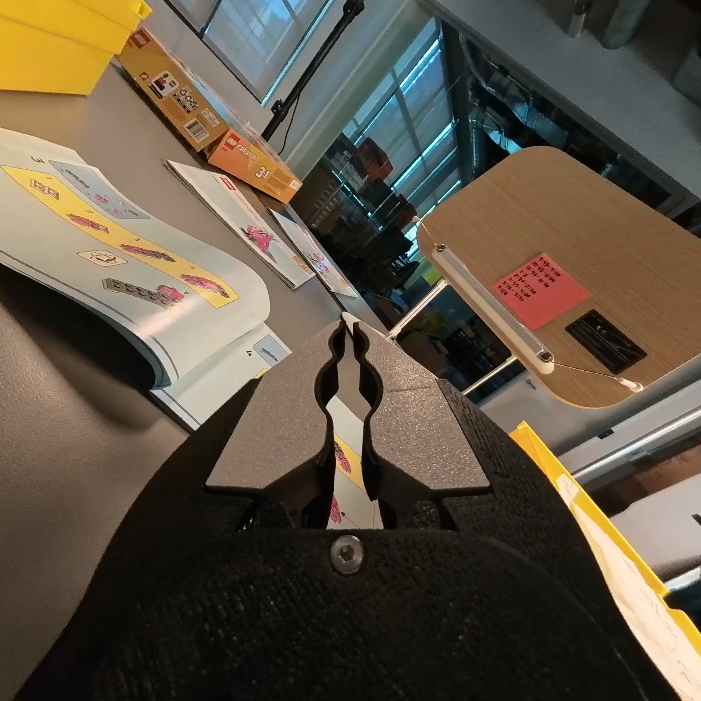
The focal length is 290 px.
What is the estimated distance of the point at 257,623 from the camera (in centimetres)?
4.3

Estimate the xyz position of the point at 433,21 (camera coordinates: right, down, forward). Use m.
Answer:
(0.947, -3.738, 3.340)

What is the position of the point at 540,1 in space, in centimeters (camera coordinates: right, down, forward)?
(147.8, -271.6, 228.7)

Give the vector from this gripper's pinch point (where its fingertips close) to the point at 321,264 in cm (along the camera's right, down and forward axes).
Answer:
(-5.4, -14.7, 39.2)

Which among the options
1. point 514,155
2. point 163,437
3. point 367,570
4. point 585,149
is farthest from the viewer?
point 585,149

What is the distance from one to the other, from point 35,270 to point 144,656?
16.1cm

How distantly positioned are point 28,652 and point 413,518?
0.104 m

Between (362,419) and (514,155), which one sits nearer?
(362,419)

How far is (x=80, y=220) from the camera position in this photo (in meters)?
0.177

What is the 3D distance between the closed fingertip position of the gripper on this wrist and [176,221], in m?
0.220

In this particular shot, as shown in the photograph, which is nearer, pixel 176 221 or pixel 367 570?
pixel 367 570

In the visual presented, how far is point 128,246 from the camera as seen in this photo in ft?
0.592

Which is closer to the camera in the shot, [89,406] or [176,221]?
[89,406]

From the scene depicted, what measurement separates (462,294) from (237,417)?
0.378 metres

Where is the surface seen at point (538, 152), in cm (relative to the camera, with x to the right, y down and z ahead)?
(27.1, -28.6, 42.4)

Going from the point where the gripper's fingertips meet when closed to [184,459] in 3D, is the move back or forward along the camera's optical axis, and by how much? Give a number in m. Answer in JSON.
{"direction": "back", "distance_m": 0.083}

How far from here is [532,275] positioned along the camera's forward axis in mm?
375

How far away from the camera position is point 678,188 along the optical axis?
2021 millimetres

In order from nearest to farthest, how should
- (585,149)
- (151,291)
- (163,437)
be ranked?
(163,437) < (151,291) < (585,149)

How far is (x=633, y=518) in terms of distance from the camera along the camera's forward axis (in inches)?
135.51

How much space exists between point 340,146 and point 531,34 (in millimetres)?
1925

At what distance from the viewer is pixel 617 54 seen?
2.109 metres

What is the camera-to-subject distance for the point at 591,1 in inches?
77.61

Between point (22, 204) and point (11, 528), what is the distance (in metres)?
0.167

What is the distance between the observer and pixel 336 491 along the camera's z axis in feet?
0.630

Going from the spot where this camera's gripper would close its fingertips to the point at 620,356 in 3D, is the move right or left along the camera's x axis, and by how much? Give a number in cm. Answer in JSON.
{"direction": "right", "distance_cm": 29.6}

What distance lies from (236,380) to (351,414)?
0.117 metres
